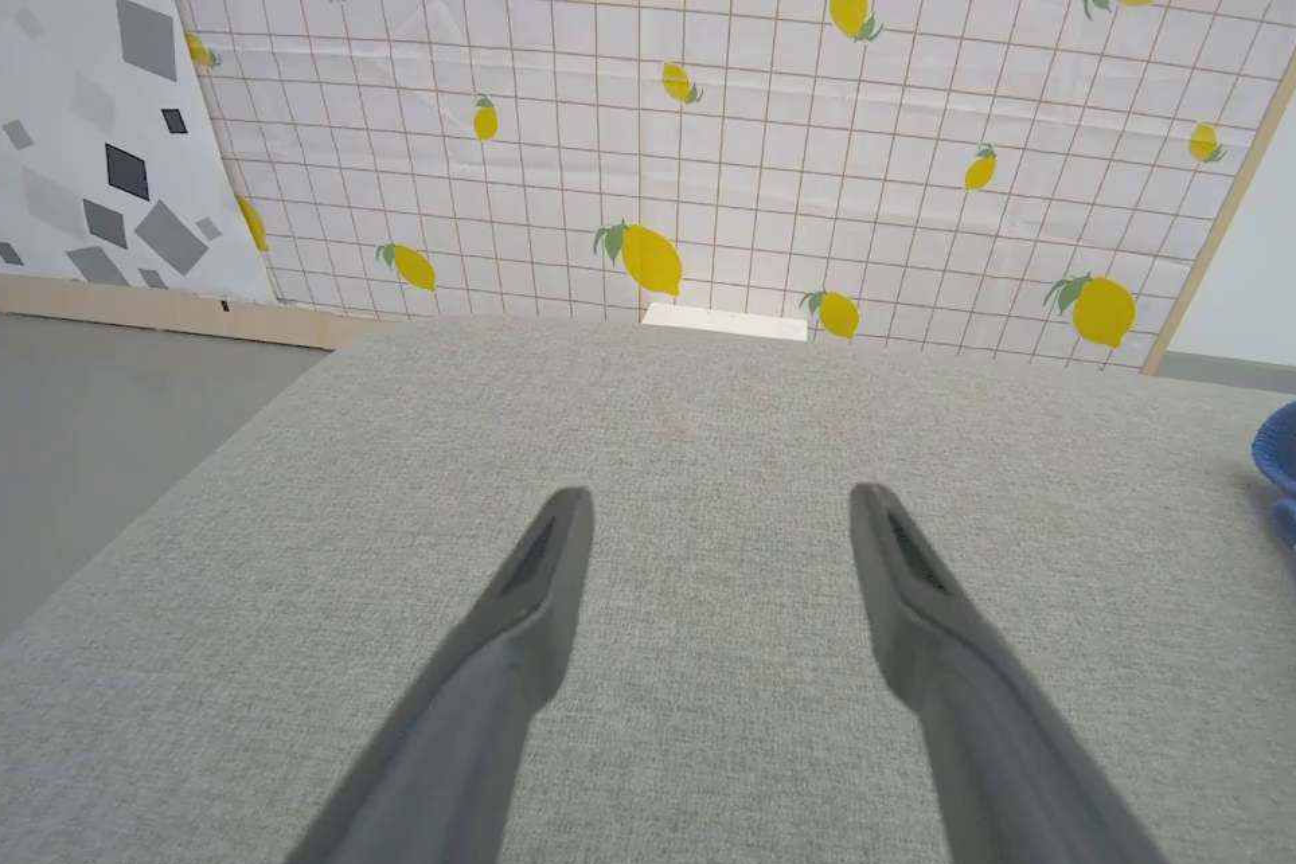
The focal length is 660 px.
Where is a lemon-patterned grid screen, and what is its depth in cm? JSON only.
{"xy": [711, 161], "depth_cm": 80.7}
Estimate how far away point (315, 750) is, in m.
0.185
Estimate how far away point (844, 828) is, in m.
0.170
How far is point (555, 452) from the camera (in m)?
0.297
